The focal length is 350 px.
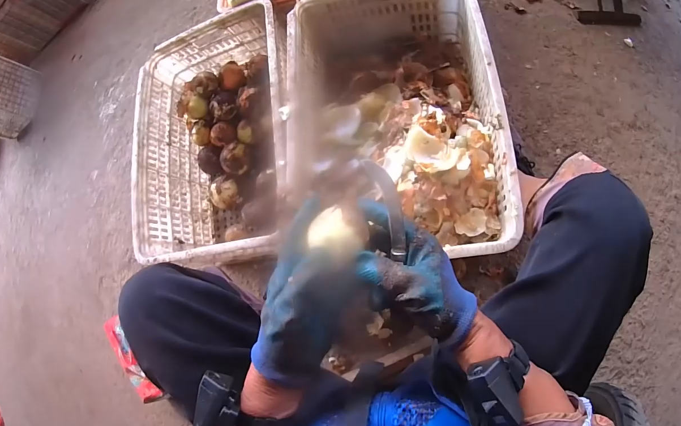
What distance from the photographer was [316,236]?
0.313 meters

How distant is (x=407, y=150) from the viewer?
0.532 meters

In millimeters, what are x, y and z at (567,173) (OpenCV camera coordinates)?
(310, -64, 404)

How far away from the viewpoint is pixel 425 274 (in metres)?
0.294

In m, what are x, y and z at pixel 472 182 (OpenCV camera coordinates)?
(0.212, -0.053, 0.535)

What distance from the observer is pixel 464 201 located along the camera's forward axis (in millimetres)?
518

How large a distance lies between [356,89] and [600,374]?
85.2 centimetres

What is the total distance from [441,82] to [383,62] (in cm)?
13.2

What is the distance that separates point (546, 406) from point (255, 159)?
79.3 centimetres

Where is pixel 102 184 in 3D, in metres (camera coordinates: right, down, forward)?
(-0.815, -0.123, 0.998)

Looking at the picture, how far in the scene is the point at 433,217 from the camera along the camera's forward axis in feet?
1.655

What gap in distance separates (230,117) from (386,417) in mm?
740

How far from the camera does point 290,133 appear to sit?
551 mm

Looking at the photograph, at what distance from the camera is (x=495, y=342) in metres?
0.282

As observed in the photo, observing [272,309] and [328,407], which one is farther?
[328,407]

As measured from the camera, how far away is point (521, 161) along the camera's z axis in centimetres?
61.0

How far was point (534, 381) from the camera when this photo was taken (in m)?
0.267

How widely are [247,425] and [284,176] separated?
0.364m

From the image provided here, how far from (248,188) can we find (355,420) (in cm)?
66.4

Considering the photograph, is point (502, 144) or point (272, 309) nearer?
point (272, 309)
